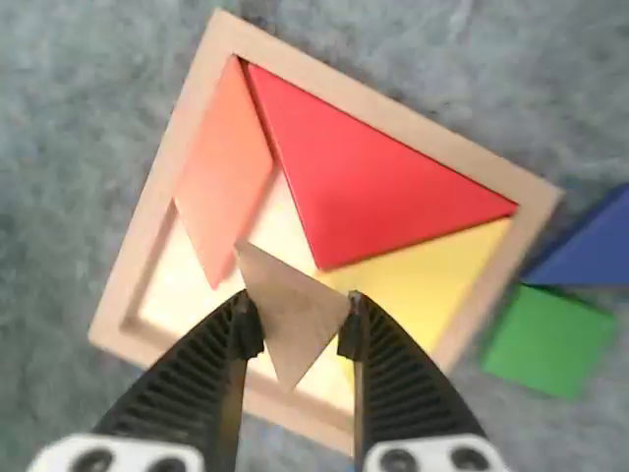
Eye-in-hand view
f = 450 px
Please determine how far apart the red triangle at (364, 188) and the square wooden tray at (148, 231) are. I need it in cm. No need to be exact. Spell it out. -> Seven centimetres
I'm about to grab the green square at (545, 339). How wide is it? I need it in cm. No need to be exact. Spell it out. -> Four centimetres
Give me the depth of the yellow triangle at (432, 285). I need it in cm. No need to be exact. Spell it out. -> Fifteen centimetres
